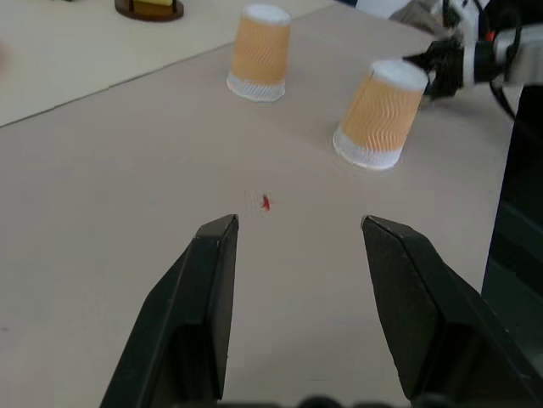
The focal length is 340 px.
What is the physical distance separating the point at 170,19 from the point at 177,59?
12.3 centimetres

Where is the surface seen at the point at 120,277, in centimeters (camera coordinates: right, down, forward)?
(-9.6, 4.6, 20.9)

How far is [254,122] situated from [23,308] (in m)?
0.248

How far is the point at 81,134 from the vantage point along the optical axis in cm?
29.0

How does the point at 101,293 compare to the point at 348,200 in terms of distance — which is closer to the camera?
the point at 101,293

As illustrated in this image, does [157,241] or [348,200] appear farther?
[348,200]

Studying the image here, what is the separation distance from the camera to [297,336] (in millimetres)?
198

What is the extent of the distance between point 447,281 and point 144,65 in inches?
16.22

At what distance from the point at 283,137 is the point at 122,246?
0.615 ft

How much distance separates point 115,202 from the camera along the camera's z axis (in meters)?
0.247

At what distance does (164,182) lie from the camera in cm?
26.8

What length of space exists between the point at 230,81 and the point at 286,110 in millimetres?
72

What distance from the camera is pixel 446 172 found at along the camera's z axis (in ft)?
1.143

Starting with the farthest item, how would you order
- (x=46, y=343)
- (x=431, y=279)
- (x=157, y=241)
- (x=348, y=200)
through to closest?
1. (x=348, y=200)
2. (x=157, y=241)
3. (x=46, y=343)
4. (x=431, y=279)

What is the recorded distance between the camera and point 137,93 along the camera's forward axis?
0.348 m

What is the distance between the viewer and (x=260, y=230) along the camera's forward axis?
0.823 ft

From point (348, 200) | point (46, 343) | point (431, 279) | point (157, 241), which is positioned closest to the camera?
point (431, 279)

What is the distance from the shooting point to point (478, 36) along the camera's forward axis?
1.207 ft

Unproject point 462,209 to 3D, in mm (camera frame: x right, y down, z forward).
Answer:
(177, 5, 312)

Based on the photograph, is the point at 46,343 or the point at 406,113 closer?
the point at 46,343

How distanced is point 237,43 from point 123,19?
0.229 metres

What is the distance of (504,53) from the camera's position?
0.351 metres

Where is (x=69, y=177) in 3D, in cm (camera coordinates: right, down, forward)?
(-15.7, -2.0, 25.6)
